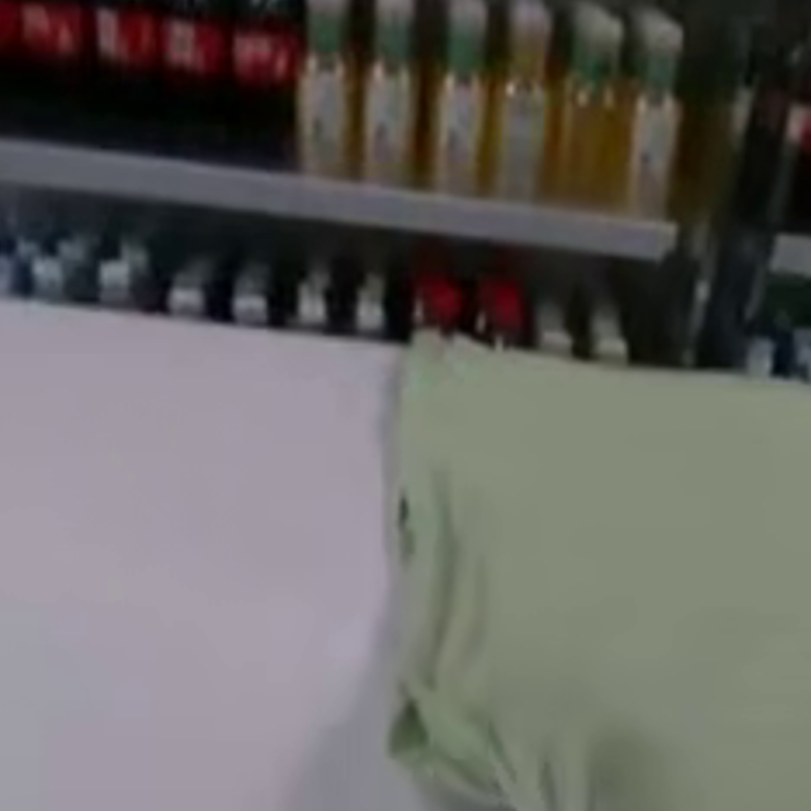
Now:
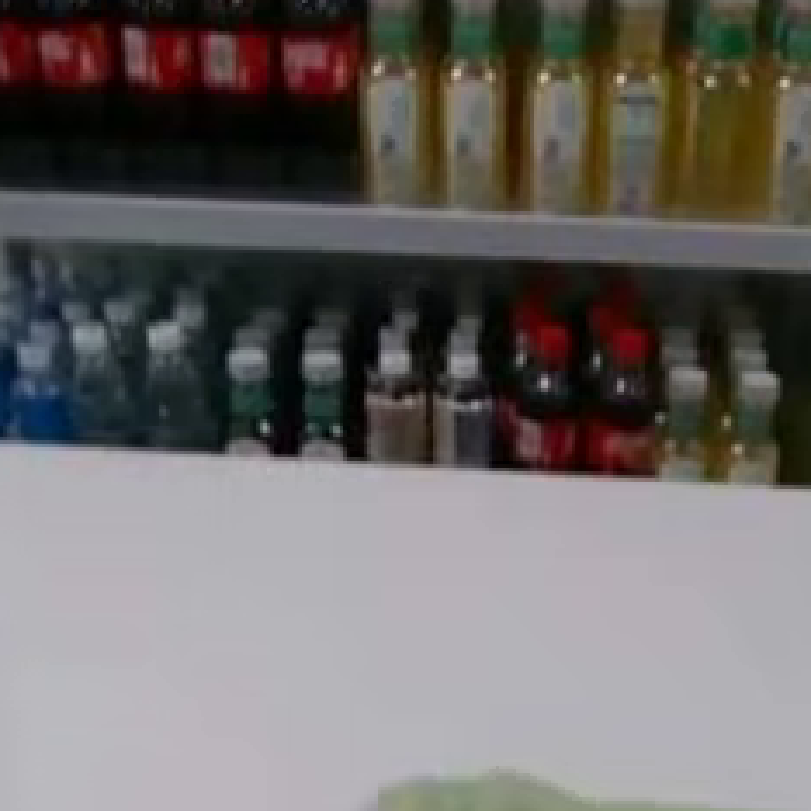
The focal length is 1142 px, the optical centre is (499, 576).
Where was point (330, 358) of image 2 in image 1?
[256, 303]
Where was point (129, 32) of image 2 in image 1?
[103, 13]
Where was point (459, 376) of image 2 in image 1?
[365, 323]
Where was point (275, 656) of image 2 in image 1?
[299, 430]
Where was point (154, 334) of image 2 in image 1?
[104, 271]
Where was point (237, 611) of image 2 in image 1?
[272, 408]
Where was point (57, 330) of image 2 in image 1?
[14, 263]
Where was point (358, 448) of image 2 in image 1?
hidden
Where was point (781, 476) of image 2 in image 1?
hidden
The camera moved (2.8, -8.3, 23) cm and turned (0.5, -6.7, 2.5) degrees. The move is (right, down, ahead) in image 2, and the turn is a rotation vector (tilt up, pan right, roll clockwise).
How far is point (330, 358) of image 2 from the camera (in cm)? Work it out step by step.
Same point in image 1: (256, 303)
Lens distortion: small
Without the rotation = (256, 303) rotated by (-0.5, 6.7, -2.5) degrees = (382, 326)
Parallax in x = 382 - 330 = 52 px
Pixels from centre = 382 - 499 = -117 px
Depth = (focal length × move right - pixels from centre × move ahead) / parallax = (1142 × 2.8 - (-117) × 23) / 52 = (3197.6 - (-2691)) / 52 = 5888.6 / 52 = 113.2 cm
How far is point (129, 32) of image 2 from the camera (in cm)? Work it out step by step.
Same point in image 1: (103, 13)
Lens distortion: small
Without the rotation = (103, 13) rotated by (-0.5, 6.7, -2.5) degrees = (226, 58)
Parallax in x = 226 - 129 = 97 px
Pixels from centre = 226 - 499 = -273 px
Depth = (focal length × move right - pixels from centre × move ahead) / parallax = (1142 × 2.8 - (-273) × 23) / 97 = (3197.6 - (-6279)) / 97 = 9476.6 / 97 = 97.7 cm
